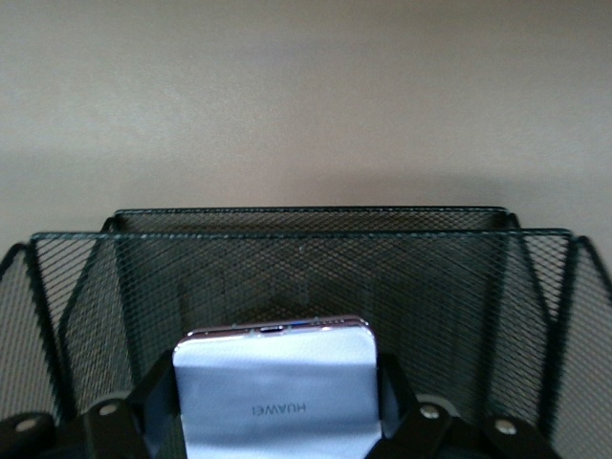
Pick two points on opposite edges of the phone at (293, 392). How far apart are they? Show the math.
Real size ≈ 7.3 cm
Endpoints: (179, 399), (378, 387)
Size in pixels = √((378 − 179)² + (399 − 387)²) = 199 px
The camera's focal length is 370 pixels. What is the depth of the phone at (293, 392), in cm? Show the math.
Distance = focal length × real size / size in pixels = 370 × 7.3 / 199 = 13.6 cm
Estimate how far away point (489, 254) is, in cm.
22.2
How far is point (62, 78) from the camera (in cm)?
21.3
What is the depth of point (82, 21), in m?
0.206
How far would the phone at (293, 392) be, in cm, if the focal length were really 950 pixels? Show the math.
Distance = focal length × real size / size in pixels = 950 × 7.3 / 199 = 34.8 cm
